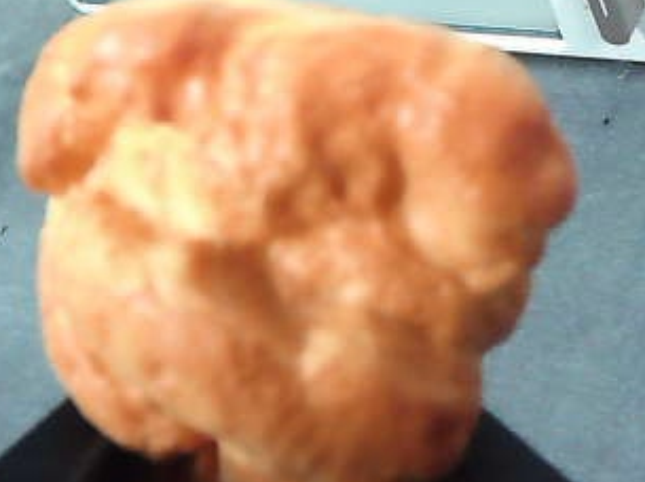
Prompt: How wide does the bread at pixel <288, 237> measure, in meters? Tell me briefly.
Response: The breadth of the bread at pixel <288, 237> is about 0.047 meters.

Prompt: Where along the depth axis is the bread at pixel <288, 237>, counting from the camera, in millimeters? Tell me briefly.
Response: The estimated depth of the bread at pixel <288, 237> from the camera is 78 millimeters.

